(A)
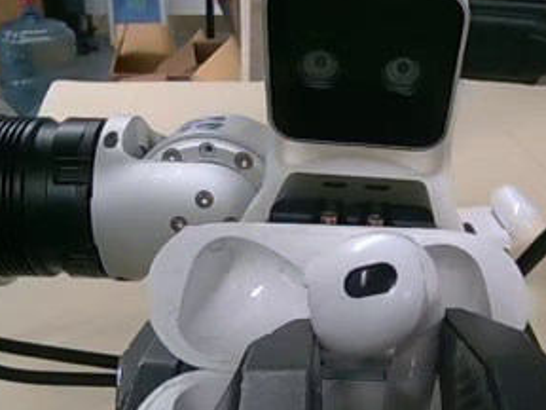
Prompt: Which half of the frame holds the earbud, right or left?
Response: right

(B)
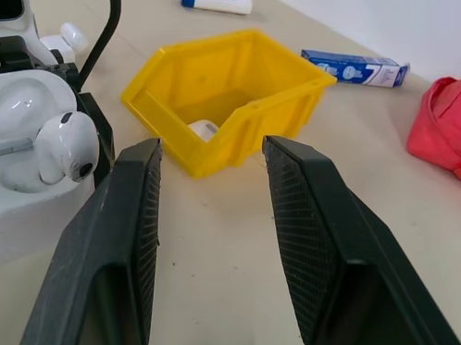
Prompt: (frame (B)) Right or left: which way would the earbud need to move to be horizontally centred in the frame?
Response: right

